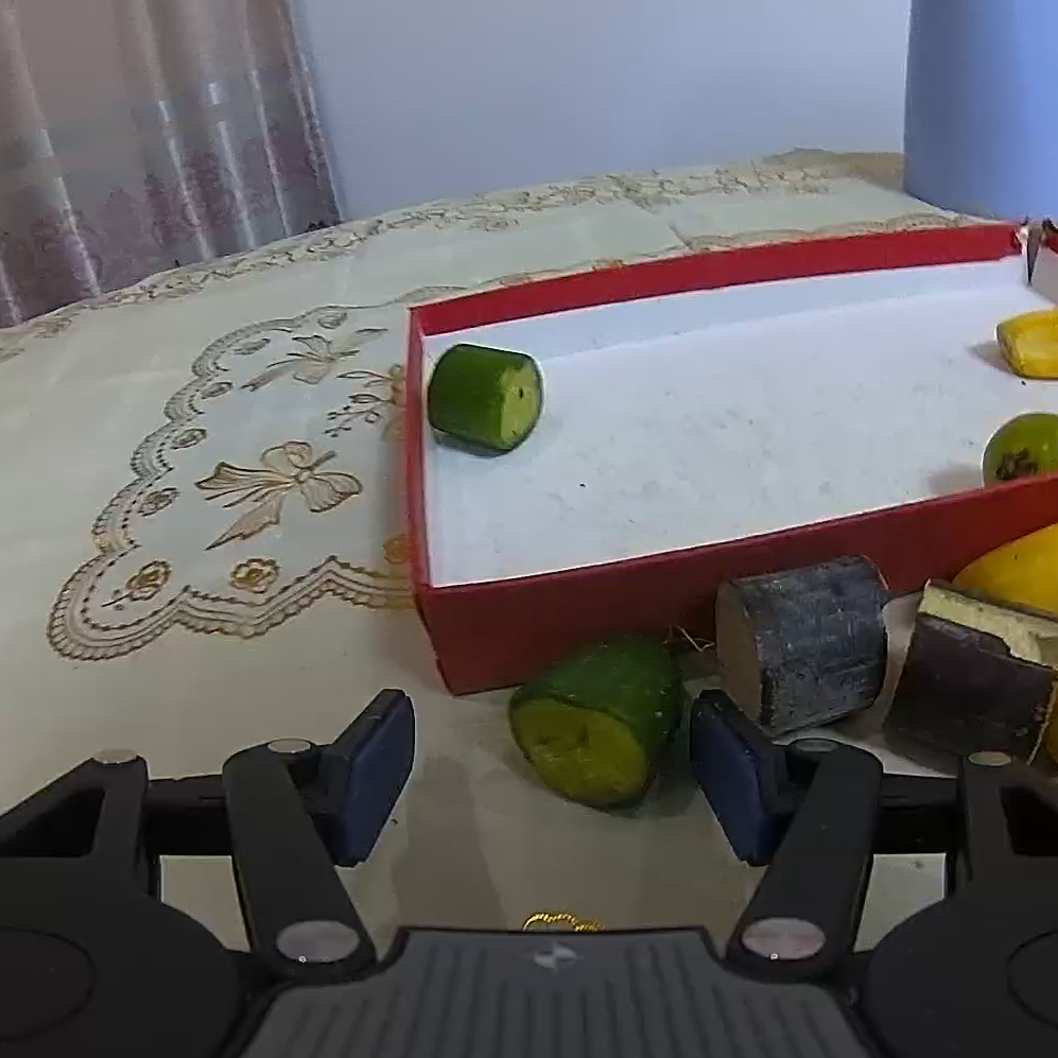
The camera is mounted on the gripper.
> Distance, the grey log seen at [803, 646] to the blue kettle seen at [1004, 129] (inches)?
About 19.3 inches, straight-line.
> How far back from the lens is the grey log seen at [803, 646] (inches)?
Maybe 6.0 inches.
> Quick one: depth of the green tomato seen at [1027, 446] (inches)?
Its depth is about 7.6 inches.
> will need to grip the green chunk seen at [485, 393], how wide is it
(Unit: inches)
About 1.6 inches.
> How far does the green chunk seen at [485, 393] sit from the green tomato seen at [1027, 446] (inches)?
It's about 6.7 inches.
